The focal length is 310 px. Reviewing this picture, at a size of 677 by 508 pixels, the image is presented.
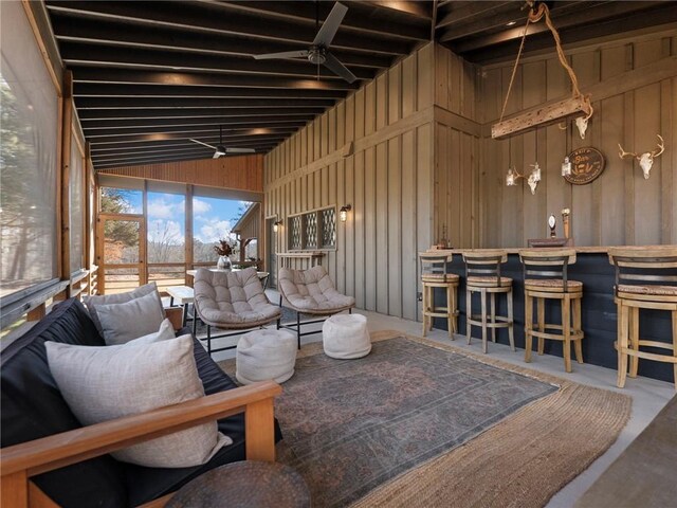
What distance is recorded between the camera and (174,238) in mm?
9031

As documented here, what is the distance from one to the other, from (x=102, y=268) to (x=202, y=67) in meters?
6.12

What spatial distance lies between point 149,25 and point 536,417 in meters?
5.78

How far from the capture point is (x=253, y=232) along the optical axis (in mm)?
10844

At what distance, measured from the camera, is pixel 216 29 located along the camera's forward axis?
4.01m

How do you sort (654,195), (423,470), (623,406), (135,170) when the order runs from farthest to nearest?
(135,170) > (654,195) > (623,406) > (423,470)

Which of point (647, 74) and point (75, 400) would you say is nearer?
point (75, 400)

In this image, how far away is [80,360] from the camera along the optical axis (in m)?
1.08

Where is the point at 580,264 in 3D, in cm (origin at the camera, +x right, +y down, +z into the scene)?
(251, 10, 325)

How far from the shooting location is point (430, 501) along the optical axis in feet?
4.76

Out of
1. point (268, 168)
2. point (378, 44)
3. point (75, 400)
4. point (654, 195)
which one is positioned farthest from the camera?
point (268, 168)

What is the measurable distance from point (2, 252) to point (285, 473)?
181cm

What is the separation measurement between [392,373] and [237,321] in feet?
5.36

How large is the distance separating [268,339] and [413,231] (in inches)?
136

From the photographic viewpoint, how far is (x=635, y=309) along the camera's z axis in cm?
274

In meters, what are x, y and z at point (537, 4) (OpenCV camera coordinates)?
(2.69, -3.36, 4.22)

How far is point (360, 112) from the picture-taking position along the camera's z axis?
21.4 feet

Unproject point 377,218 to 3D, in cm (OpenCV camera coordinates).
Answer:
(76, -69, 612)

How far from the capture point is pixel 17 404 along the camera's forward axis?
884 mm

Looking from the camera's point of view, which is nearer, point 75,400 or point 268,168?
point 75,400

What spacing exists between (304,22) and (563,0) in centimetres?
341

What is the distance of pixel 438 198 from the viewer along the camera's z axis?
514cm

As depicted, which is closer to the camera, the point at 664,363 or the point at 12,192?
the point at 12,192
